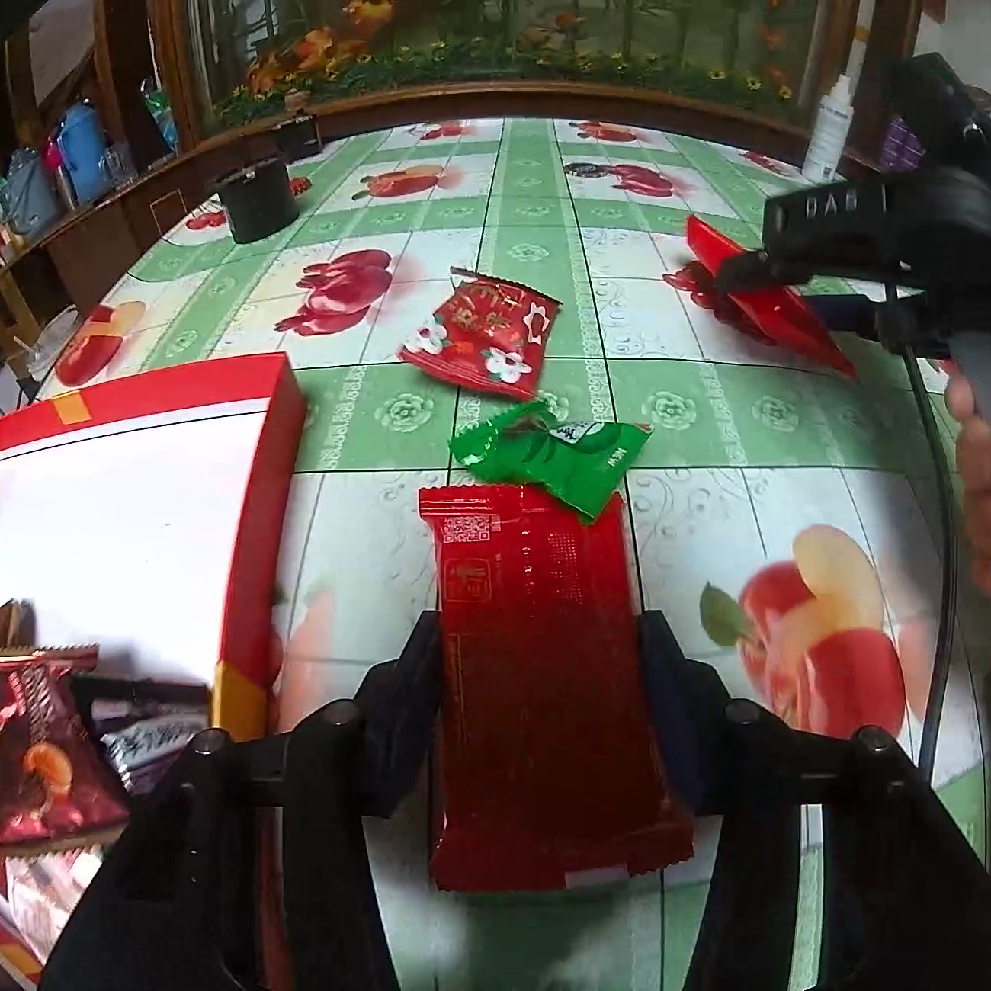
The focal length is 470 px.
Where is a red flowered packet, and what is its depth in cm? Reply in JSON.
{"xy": [484, 336], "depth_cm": 17.9}
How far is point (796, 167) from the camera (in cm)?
46.8
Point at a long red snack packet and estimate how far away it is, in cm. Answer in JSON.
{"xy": [545, 671], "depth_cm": 10.7}
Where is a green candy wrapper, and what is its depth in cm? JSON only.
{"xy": [556, 458], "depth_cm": 14.7}
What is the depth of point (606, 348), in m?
0.20
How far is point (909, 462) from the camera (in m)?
0.17
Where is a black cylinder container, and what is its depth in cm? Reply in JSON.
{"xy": [255, 203], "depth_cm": 24.6}
